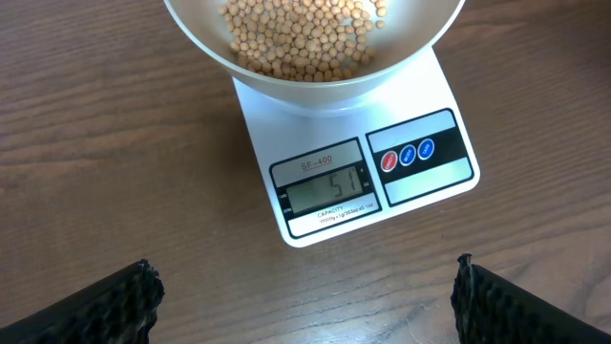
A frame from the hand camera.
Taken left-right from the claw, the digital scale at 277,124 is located 2.1 cm to the left.
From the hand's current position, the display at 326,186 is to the right.
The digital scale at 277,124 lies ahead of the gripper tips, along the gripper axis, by 14.5 cm.
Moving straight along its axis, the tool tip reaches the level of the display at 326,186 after 12.2 cm.
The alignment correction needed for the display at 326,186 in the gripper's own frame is 1.3 cm to the right and 3.4 cm down.
